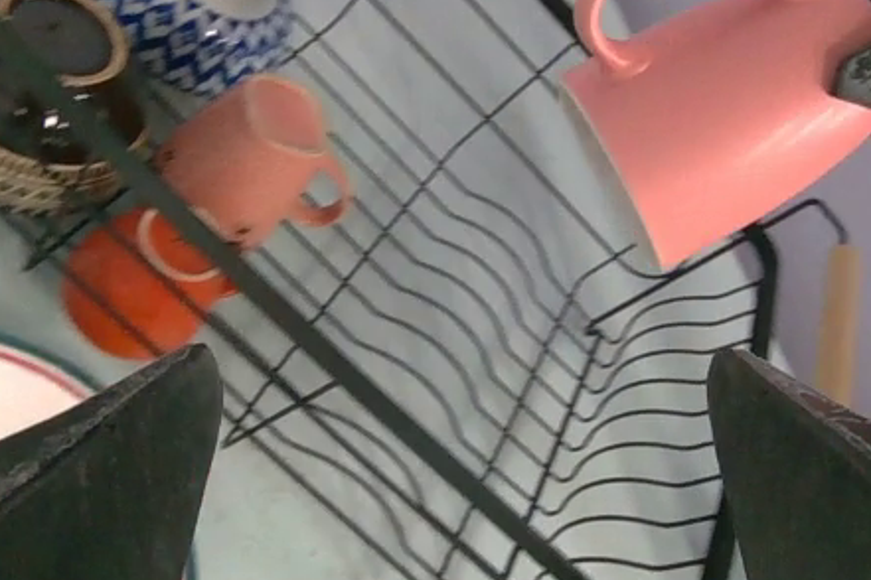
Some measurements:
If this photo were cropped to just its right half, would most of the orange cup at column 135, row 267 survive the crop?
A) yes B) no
B) no
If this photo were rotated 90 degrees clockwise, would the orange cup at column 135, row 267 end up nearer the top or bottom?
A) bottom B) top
B) top
